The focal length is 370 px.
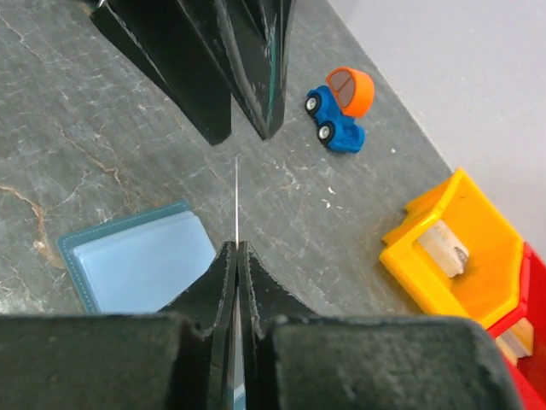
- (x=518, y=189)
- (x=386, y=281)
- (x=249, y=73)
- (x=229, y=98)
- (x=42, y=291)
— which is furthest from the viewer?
(x=518, y=189)

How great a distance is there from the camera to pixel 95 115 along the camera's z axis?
295 millimetres

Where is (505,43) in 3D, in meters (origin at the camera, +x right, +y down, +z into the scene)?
(0.356, -0.248, 0.596)

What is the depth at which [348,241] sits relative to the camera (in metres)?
0.406

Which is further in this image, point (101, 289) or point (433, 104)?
point (433, 104)

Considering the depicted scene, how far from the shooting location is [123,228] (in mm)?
255

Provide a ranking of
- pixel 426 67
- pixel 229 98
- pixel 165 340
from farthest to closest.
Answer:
pixel 426 67
pixel 229 98
pixel 165 340

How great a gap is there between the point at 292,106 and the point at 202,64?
0.324 meters

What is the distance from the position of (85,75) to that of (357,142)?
1.057ft

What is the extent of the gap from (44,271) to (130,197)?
0.082 meters

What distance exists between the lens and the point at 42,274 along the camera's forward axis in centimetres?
21.3

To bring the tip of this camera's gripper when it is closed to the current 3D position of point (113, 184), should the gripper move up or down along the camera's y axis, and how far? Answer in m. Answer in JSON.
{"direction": "up", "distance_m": 0.034}

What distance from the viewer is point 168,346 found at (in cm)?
3.2

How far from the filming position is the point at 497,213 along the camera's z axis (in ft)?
1.559

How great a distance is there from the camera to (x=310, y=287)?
1.114 ft

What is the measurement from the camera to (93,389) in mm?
29

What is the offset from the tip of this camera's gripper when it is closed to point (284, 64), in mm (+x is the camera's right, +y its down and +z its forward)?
(19, -76, 5)

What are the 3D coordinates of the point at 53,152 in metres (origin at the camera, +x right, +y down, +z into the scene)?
(-0.162, -0.039, 0.257)

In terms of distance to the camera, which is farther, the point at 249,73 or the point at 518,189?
the point at 518,189

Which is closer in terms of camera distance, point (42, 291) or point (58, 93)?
point (42, 291)

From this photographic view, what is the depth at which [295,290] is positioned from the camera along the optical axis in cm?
32.6

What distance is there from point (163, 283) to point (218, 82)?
0.140 metres

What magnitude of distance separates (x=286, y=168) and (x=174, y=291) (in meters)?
0.206

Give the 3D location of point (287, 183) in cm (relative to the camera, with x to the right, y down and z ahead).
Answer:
(1.5, -2.3, 39.6)

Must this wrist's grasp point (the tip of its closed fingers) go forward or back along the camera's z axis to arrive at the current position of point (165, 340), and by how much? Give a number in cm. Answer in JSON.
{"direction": "back", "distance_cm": 11.7}

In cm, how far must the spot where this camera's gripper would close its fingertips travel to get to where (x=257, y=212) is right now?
19.9

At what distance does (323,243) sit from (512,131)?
1.407ft
